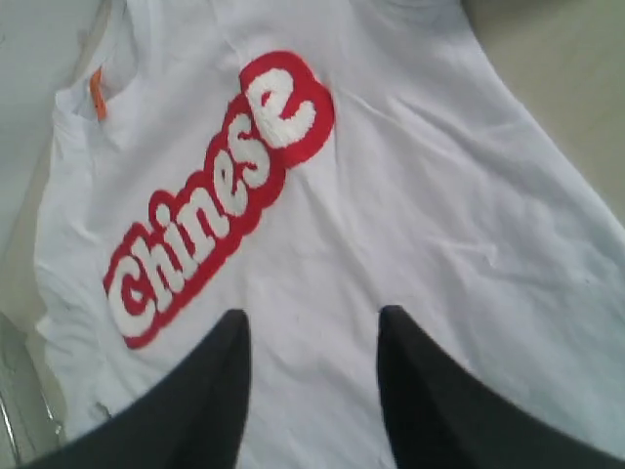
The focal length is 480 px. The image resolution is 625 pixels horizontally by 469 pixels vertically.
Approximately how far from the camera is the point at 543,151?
192mm

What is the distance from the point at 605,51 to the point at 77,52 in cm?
43.5

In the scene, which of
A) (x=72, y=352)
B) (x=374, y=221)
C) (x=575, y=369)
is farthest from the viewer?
(x=72, y=352)

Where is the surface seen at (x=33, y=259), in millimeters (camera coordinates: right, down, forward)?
(-300, 48, 529)

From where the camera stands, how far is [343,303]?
26.5 centimetres

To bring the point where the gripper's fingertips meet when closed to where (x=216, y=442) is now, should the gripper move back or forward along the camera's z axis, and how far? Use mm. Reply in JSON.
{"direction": "back", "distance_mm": 37}

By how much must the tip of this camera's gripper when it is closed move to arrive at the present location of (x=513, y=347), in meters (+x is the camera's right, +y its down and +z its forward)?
(0.086, 0.023, 0.088)

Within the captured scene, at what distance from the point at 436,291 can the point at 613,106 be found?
0.105 meters

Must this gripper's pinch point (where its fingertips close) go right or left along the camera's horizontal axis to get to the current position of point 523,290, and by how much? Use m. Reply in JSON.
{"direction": "right", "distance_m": 0.088}

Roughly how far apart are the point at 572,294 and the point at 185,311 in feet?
0.885

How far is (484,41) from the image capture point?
204mm

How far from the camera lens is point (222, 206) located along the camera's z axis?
1.074ft

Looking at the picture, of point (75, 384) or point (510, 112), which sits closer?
point (510, 112)

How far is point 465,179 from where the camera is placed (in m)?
0.214

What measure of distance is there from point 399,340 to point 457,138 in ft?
0.455

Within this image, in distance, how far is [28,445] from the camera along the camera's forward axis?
585mm

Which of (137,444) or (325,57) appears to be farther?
(325,57)

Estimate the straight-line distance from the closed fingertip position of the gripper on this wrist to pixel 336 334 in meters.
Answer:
0.154

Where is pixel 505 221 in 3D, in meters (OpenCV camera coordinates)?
(0.083, 0.002, 0.205)

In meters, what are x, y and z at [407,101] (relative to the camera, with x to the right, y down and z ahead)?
(0.047, -0.054, 0.228)

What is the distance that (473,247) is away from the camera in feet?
0.705

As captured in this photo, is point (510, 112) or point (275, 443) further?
point (275, 443)

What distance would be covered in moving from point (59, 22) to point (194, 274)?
0.837ft

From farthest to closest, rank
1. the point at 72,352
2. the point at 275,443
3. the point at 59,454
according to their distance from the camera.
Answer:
1. the point at 72,352
2. the point at 275,443
3. the point at 59,454

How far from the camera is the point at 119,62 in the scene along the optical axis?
40.4 centimetres

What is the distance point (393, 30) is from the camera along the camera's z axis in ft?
0.759
